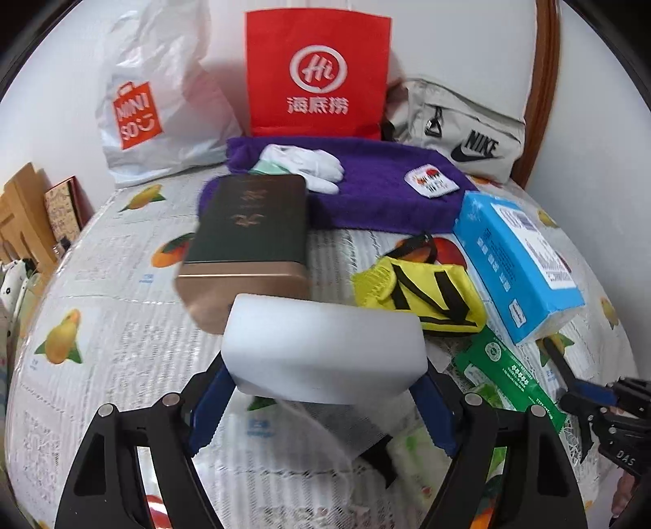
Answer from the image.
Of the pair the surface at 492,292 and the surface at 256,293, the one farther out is the surface at 492,292.
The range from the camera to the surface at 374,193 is 30.2 cm.
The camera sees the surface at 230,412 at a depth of 13.2 cm.
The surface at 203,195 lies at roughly 22.0 cm from the camera.
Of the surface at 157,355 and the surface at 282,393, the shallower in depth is the surface at 282,393.
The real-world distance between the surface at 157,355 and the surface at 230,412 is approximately 7.2 cm.
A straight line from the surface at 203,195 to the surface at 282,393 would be 20.6 cm long.
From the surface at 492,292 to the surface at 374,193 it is 18.8 cm.
